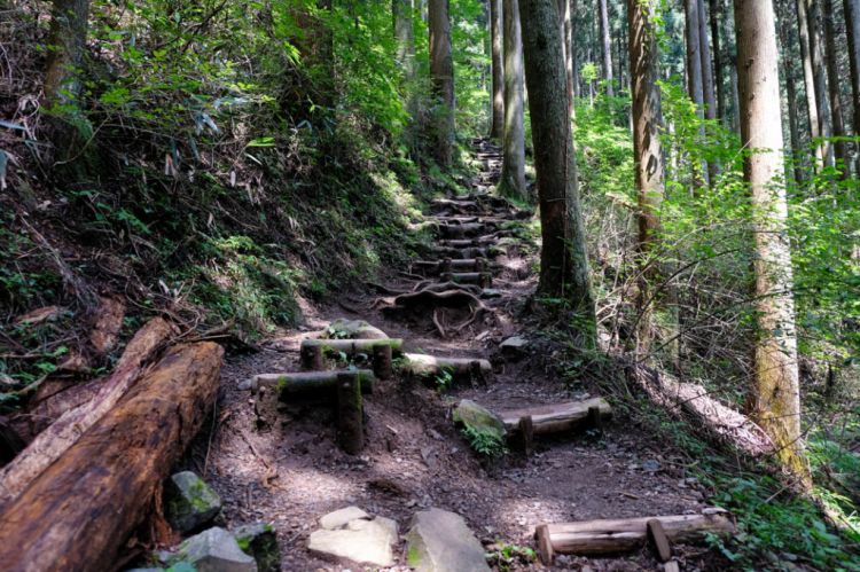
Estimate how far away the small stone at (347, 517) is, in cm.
274.8
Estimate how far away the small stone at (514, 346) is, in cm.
557.8
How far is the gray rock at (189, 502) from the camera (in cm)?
244.5
